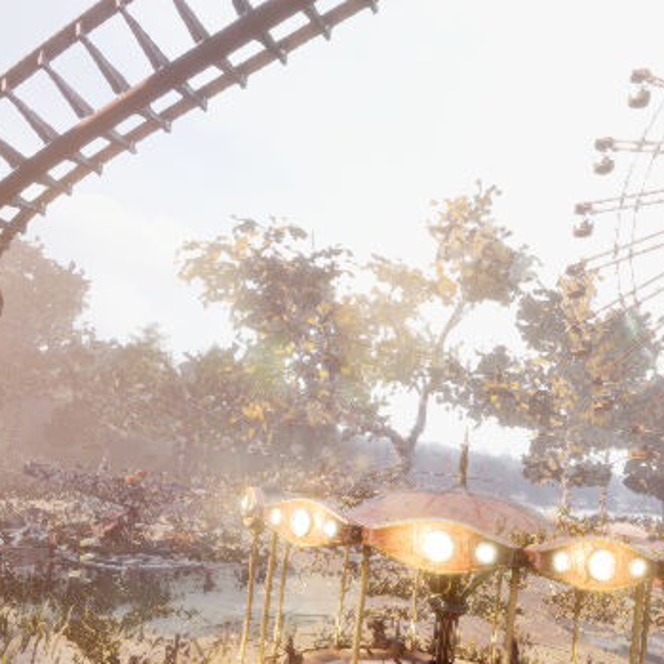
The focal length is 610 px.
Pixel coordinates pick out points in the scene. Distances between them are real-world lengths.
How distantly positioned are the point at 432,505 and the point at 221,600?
52.4 feet

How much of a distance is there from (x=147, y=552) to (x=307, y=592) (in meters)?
7.19

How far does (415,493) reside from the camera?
10263mm

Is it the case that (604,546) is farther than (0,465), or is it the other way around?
(0,465)

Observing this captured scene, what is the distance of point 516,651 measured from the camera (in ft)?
40.4

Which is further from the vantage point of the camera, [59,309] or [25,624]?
[59,309]

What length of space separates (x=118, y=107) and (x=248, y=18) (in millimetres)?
2879

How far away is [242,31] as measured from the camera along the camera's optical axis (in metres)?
11.1

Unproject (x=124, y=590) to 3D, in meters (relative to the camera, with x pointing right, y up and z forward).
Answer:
(-7.56, -9.50, 20.91)

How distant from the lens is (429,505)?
31.7ft

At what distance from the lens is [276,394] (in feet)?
249

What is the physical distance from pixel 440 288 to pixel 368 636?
4651 centimetres

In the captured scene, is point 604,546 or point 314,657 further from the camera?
point 314,657

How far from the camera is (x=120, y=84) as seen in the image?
12.1 metres

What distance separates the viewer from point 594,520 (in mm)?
72365

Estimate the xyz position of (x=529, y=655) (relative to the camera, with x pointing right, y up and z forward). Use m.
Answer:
(6.69, -10.95, 18.79)

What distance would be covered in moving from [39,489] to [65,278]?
41.7 meters

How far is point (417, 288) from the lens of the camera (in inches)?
2500

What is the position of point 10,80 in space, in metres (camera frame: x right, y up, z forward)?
(-5.90, 4.41, 12.31)

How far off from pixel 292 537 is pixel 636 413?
7689cm

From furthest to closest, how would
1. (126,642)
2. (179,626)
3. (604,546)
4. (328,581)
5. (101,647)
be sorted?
(328,581) > (179,626) > (126,642) > (101,647) > (604,546)

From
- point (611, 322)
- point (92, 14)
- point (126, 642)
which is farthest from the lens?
point (611, 322)

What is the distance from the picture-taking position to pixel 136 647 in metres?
15.8
